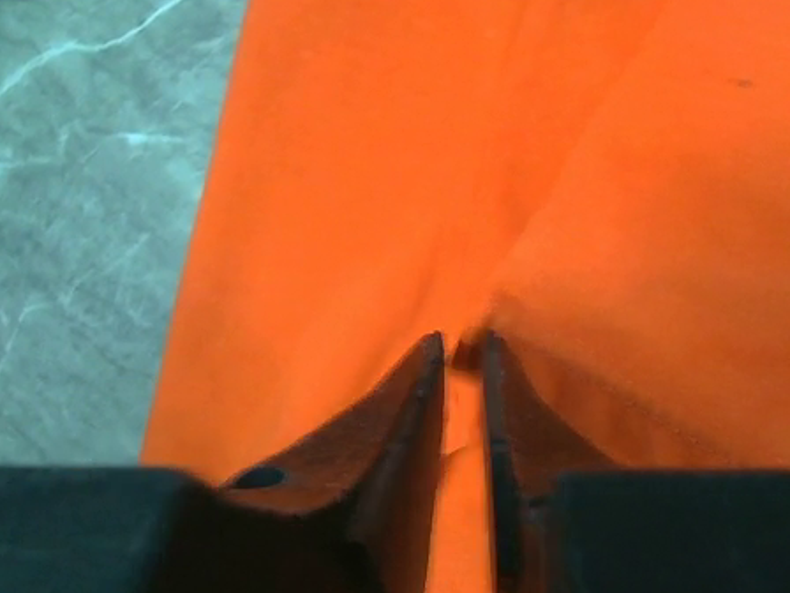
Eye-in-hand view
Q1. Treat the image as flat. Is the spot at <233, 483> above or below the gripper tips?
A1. Below

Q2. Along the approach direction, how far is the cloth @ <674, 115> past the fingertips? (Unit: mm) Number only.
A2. 49

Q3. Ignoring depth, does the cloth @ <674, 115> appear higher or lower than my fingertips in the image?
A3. Higher

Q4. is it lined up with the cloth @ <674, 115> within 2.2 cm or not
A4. No

